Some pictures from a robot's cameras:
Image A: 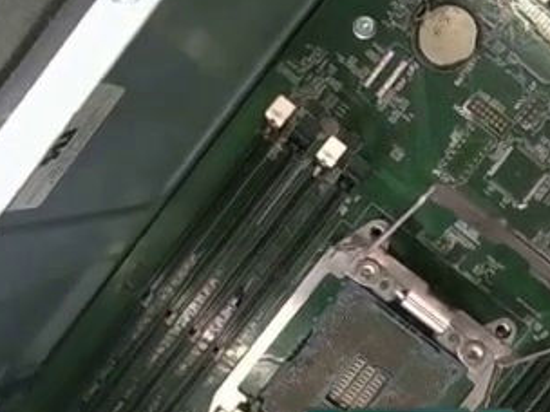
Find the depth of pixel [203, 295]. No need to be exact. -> 25 cm.
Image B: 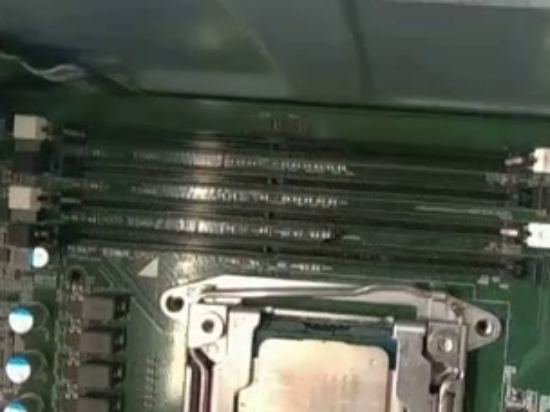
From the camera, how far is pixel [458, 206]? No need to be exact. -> 21 cm.
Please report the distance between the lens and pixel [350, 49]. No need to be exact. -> 15 cm.
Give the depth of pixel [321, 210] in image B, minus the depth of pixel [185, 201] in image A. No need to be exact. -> -4 cm.
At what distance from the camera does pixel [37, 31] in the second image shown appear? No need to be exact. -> 17 cm.
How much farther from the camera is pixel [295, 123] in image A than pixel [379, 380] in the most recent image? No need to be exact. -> 4 cm.
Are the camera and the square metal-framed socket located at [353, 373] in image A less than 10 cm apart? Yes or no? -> No.
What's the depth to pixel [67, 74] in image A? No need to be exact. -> 10 cm.
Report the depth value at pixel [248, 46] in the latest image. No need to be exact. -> 16 cm.
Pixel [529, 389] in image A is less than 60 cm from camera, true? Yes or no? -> Yes.
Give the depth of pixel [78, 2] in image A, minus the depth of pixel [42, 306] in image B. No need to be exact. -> -13 cm.
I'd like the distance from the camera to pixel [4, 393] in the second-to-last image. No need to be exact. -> 26 cm.
